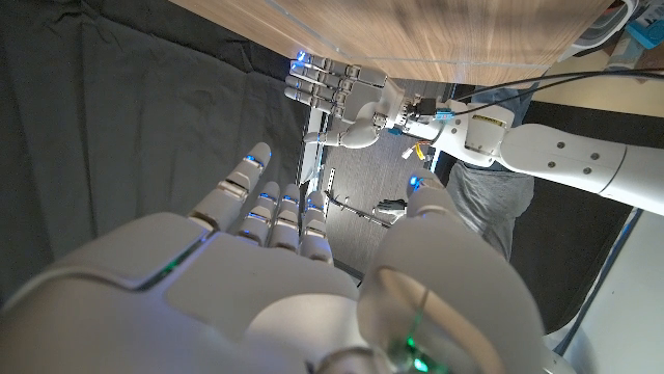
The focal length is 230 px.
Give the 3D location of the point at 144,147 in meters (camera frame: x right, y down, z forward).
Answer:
(-0.503, -0.116, 0.633)

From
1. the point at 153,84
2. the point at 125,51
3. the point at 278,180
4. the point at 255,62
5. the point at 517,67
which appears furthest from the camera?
the point at 278,180

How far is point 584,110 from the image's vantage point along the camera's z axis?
1.251 meters

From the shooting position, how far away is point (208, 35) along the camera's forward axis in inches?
25.40

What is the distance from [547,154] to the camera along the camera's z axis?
29.5 cm

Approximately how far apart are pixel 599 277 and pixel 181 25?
7.543 feet

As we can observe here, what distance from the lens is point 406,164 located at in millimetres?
1642

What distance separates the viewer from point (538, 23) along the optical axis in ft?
1.028

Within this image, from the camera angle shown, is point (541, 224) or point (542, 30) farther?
point (541, 224)

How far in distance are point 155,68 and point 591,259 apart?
2.182 metres

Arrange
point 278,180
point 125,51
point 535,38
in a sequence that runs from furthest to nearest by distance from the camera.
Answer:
1. point 278,180
2. point 125,51
3. point 535,38

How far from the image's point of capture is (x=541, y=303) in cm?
147.0

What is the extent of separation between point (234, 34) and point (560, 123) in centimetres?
171.6

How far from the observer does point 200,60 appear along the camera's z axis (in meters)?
0.654

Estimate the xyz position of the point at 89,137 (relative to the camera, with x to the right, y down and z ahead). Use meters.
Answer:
(-0.557, -0.119, 0.539)

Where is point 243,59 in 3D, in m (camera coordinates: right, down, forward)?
(-0.270, -0.394, 0.738)

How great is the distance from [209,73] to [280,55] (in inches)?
10.58

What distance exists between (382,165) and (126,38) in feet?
4.895

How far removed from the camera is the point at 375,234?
1867mm

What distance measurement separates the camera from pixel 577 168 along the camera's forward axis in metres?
0.283

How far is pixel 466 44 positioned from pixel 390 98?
0.200m

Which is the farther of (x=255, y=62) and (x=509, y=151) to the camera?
(x=255, y=62)

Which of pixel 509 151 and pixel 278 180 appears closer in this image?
pixel 509 151
